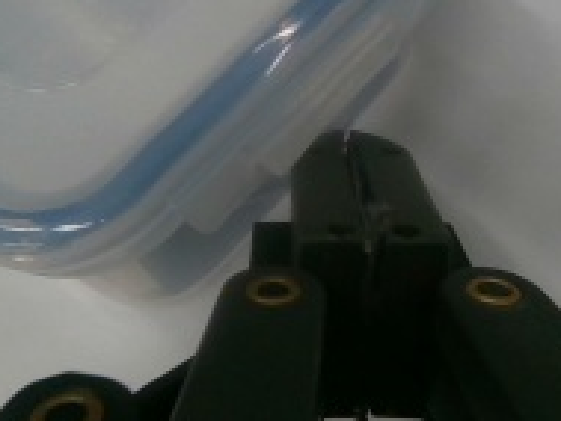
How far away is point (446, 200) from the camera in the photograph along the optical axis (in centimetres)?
12.3

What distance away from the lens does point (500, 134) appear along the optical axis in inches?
5.00

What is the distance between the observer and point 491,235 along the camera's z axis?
120mm

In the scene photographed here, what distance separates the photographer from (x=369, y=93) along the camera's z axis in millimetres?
132

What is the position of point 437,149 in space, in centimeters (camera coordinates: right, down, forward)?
(3.1, -1.2, 12.7)

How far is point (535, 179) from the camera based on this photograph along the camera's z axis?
123 millimetres

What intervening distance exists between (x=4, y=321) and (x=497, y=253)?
93mm

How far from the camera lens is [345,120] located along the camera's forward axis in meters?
0.126

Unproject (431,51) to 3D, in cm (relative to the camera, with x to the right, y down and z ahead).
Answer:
(3.3, -3.4, 13.6)

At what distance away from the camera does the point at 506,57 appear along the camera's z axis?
13.4cm

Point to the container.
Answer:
[60, 13]

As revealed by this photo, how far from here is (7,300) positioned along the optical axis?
0.125 metres
